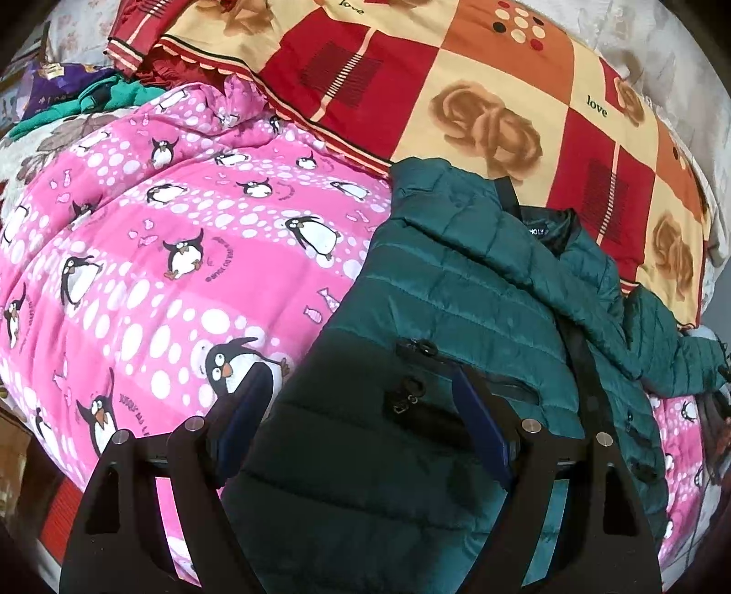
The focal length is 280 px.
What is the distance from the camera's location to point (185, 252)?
7.30 inches

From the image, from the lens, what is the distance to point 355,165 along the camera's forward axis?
402mm

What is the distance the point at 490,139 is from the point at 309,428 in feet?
1.545

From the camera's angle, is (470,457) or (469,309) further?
(469,309)

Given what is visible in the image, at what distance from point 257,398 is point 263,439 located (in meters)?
0.031

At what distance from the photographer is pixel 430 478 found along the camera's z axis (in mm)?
107

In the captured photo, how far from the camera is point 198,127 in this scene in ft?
0.959

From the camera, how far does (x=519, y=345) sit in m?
0.186

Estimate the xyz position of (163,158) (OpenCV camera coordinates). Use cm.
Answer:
(-25.9, -18.4, 26.5)

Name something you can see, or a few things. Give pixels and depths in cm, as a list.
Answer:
- green jacket [462,329]: 18.1 cm
- pink penguin blanket [151,256]: 17.2 cm

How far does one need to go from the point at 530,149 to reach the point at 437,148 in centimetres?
16.7

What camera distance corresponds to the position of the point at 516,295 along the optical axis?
0.767 ft

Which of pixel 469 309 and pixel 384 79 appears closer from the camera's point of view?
pixel 469 309

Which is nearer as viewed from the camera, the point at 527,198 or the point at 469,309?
the point at 469,309

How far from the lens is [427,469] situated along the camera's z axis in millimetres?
111

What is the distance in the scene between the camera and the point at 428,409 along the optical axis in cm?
13.5

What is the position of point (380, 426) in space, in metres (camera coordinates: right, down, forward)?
(0.008, 0.059, 0.122)

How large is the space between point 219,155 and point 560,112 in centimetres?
58.6
